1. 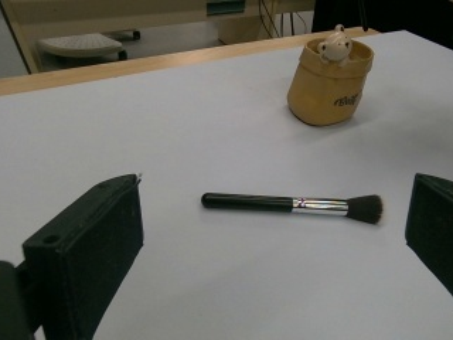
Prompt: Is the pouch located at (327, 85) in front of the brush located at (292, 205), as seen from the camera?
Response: no

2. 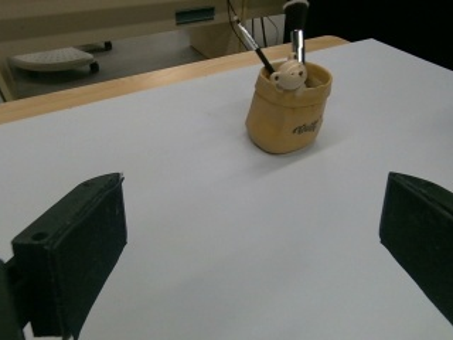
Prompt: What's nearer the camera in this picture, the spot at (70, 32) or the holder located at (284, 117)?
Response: holder located at (284, 117)

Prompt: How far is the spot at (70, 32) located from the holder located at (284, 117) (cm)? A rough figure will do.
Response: 131

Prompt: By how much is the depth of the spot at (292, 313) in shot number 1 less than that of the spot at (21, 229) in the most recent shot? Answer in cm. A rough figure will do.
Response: 6

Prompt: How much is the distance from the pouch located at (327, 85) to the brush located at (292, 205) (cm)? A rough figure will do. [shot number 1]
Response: 14

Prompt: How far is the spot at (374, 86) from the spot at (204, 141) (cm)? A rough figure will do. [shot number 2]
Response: 30

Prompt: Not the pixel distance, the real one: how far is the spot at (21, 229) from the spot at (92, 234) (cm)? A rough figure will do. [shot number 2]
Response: 23

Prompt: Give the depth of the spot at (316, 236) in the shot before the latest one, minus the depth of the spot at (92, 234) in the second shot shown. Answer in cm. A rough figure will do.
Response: 16

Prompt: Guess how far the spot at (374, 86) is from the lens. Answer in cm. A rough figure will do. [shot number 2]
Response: 47

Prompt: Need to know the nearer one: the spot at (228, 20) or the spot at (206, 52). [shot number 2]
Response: spot at (228, 20)

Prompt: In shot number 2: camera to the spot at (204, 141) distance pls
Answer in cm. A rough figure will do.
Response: 35

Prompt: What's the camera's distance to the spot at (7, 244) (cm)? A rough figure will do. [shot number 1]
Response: 22

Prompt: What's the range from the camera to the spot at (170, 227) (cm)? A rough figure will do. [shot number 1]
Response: 24

